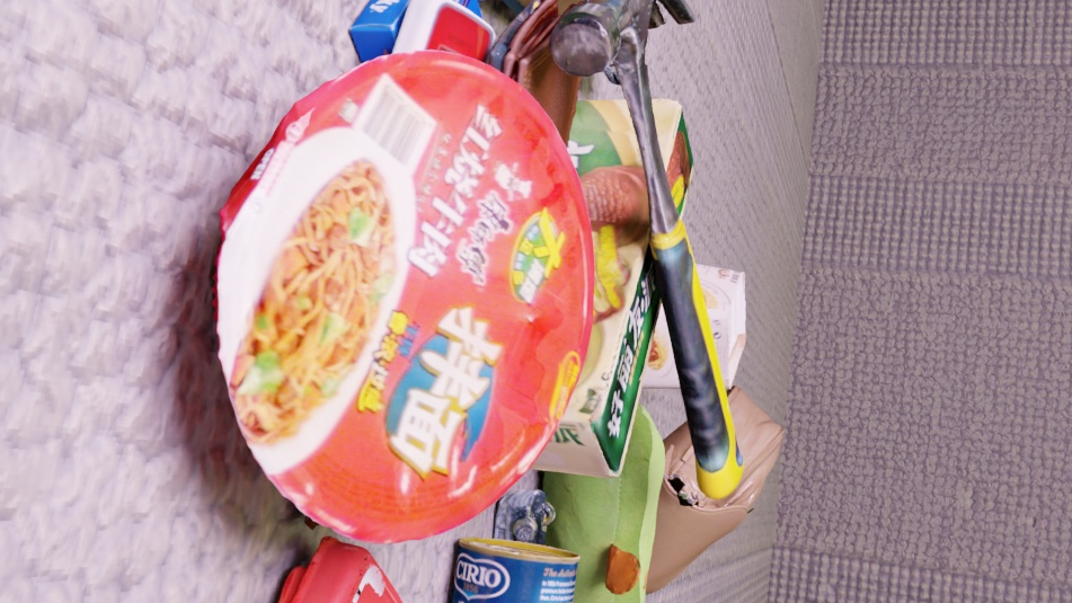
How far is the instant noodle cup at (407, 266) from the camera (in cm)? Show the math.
Edges: (404, 55), (404, 542)
Real size: about 20.0 cm
Size in pixels = 542 - 55 = 487 px
Focal length: about 1030 px
Depth = focal length * real size / size in pixels = 1030 * 20.0 / 487 = 42.3 cm
